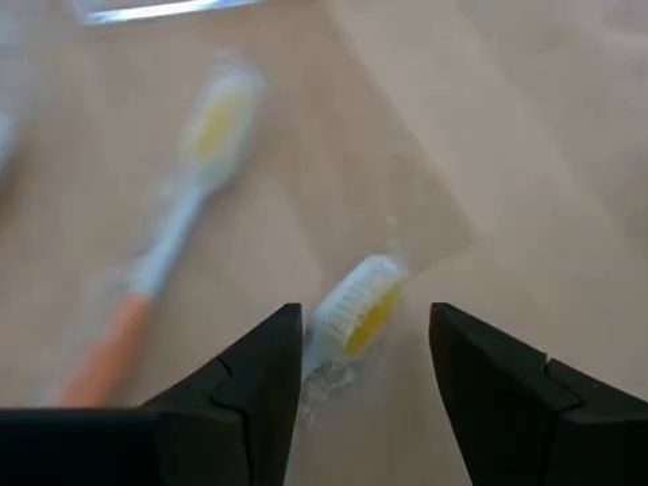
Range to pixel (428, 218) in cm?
The depth is 13.6 centimeters.
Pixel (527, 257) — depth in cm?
Its depth is about 13.4 centimeters.
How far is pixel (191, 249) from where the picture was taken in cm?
The depth is 12.6 centimeters.
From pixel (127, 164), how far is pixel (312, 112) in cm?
It's about 6.2 centimeters.
